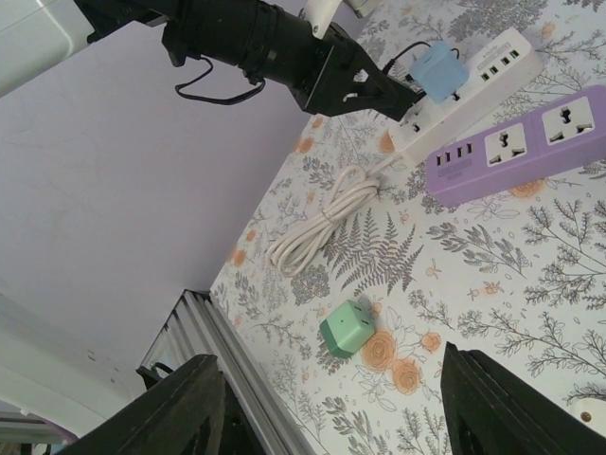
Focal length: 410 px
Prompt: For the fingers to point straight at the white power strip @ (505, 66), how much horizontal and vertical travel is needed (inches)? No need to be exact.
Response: 6 in to the right / 2 in up

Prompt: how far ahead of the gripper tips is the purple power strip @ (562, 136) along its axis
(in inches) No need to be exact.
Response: about 10 in

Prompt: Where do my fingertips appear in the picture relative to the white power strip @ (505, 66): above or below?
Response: below

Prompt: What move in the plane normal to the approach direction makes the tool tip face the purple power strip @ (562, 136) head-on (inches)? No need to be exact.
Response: 7 in to the right / 0 in up

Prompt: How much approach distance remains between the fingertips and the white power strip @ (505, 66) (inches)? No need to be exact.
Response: about 14 in

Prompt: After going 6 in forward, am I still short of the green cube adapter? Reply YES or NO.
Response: YES

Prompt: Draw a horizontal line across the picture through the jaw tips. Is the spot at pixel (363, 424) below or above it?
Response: below

